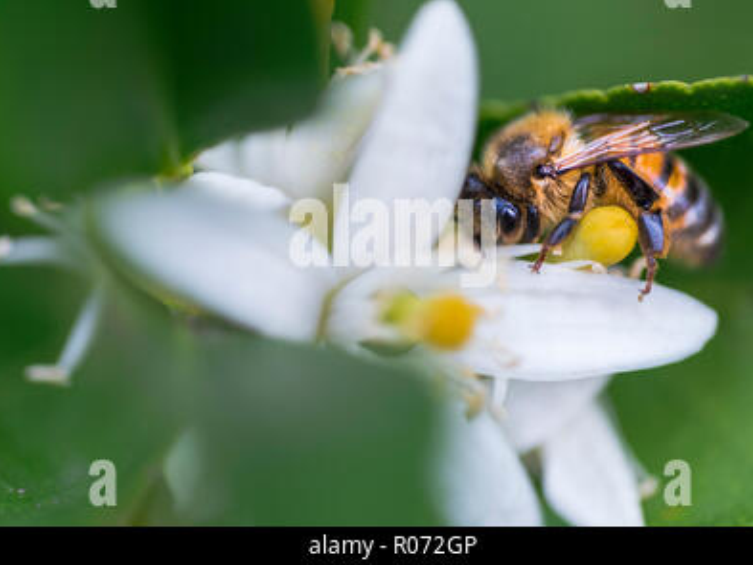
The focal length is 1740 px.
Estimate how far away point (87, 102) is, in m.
0.079
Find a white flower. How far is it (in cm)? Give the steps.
Location: (359, 309)
Edge pixels: (215, 148), (635, 481)
Apparent size = √((635 − 215)² + (481 − 148)²) = 536 px
Real size ≈ 2.5 cm
Distance = focal length × real size / apparent size = 1740 × 2.5 / 536 = 8.1 cm
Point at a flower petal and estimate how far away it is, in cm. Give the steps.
Location: (579, 324)
Edge pixels: (478, 324), (715, 324)
Apparent size = 715 − 478 = 237 px
Real size ≈ 1.1 cm
Distance = focal length × real size / apparent size = 1740 × 1.1 / 237 = 8.1 cm
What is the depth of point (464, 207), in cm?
8.8
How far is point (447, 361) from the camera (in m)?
0.083
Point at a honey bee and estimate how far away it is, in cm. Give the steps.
Location: (602, 175)
Edge pixels: (468, 175), (706, 186)
Apparent size = √((706 − 468)² + (186 − 175)²) = 238 px
Real size ≈ 1.2 cm
Distance = focal length × real size / apparent size = 1740 × 1.2 / 238 = 8.8 cm
